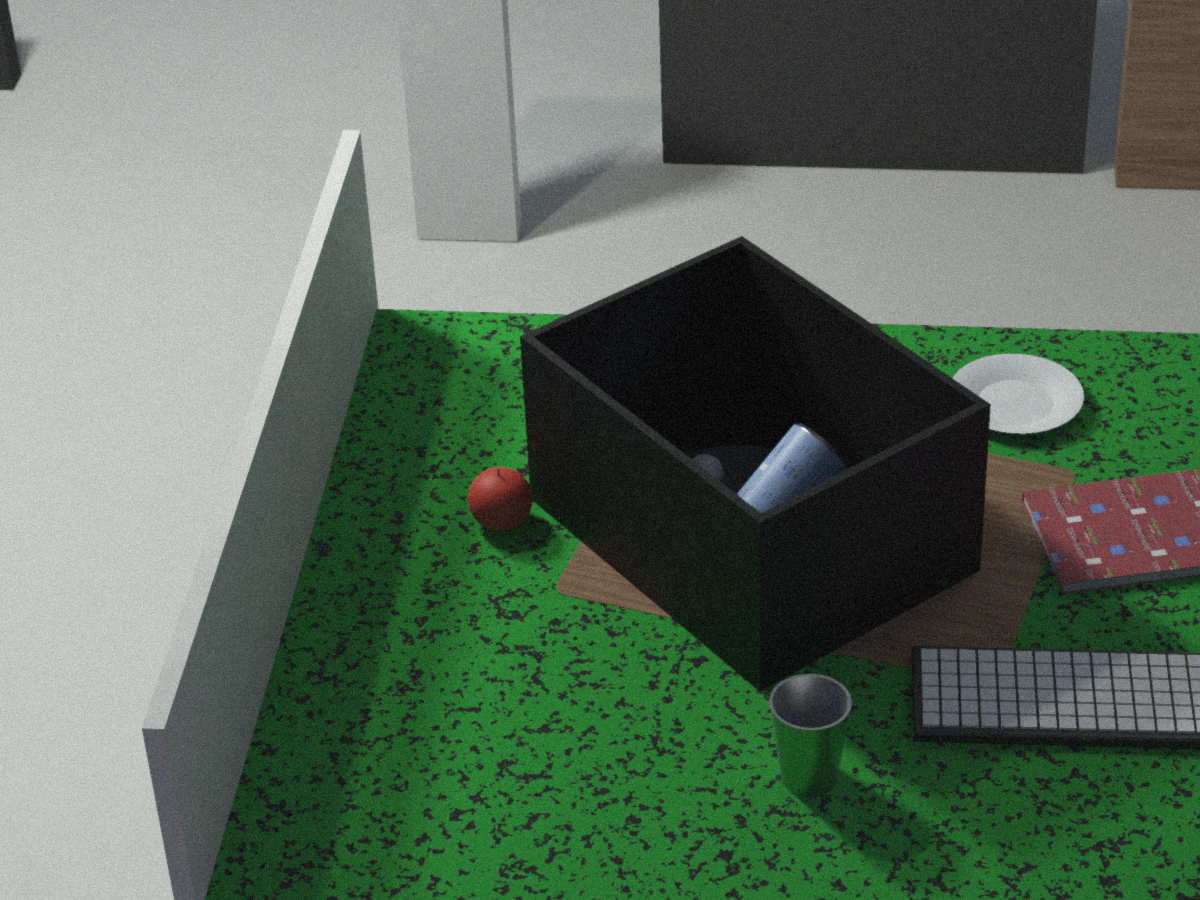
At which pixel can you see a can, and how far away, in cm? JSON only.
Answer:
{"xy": [792, 469], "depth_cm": 291.8}

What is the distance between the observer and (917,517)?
2.81 metres

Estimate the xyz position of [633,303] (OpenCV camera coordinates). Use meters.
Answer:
(0.036, -0.158, 2.986)

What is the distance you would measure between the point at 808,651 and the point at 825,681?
0.492 ft

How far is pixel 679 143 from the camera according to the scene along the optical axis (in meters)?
4.93

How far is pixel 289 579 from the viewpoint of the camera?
2.92 meters

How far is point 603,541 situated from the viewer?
9.671 feet

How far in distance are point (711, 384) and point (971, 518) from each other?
1.289ft

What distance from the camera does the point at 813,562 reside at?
2.74 m

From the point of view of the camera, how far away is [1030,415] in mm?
3135

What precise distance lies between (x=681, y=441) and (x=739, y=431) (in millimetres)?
68

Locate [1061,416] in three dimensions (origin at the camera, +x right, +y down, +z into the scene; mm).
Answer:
(519, -38, 3116)

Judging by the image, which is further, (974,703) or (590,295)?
(590,295)

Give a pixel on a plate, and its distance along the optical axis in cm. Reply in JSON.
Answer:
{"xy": [1023, 391], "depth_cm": 317.1}

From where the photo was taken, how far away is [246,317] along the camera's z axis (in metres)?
4.62

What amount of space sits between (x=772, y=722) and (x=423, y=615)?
1.454ft

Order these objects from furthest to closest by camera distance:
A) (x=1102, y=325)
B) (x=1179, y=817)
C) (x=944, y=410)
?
(x=1102, y=325) → (x=944, y=410) → (x=1179, y=817)

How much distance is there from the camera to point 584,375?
2.99 m

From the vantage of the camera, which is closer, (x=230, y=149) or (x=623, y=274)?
(x=623, y=274)
